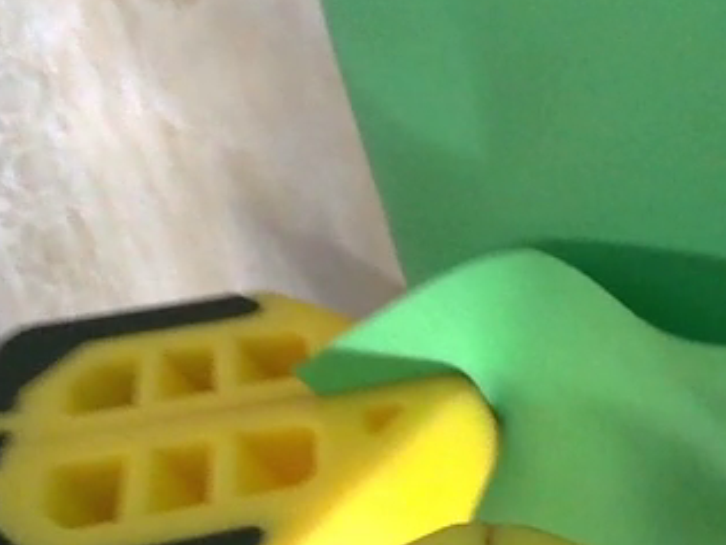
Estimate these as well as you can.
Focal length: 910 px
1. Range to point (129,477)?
roughly 121 mm
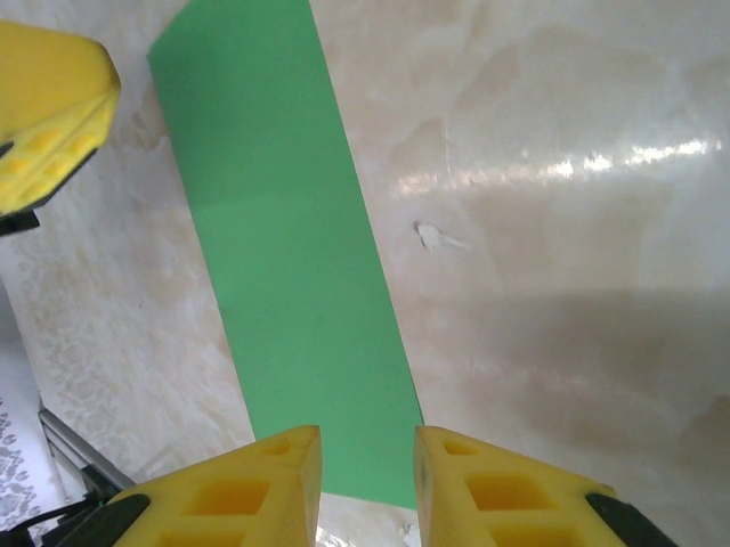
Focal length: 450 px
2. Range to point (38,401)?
roughly 657 mm
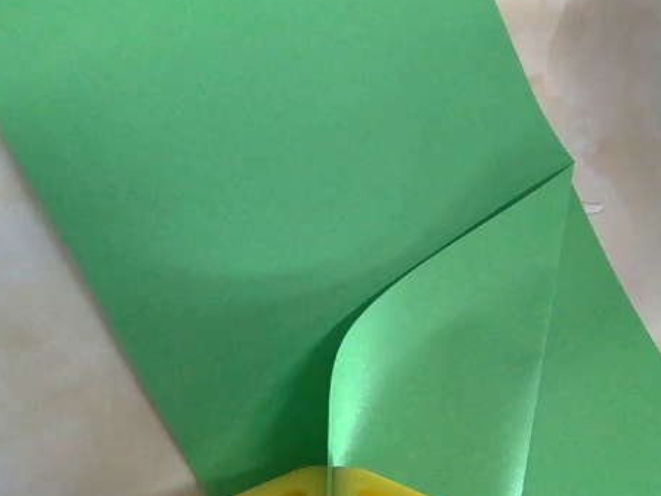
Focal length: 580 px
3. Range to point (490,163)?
roughly 118 mm
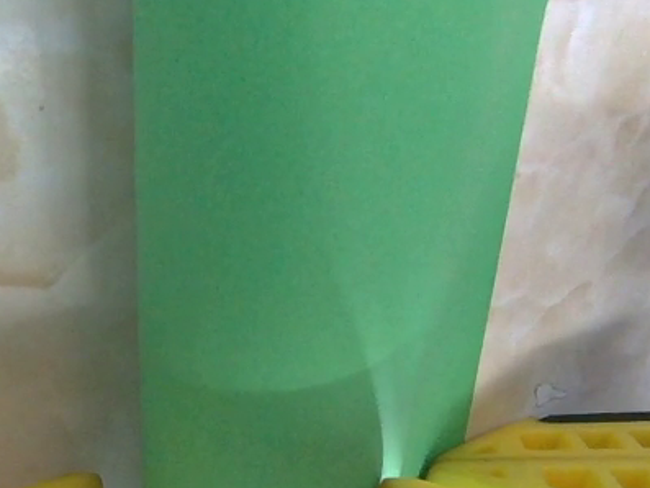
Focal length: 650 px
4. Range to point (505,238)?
roughly 140 mm
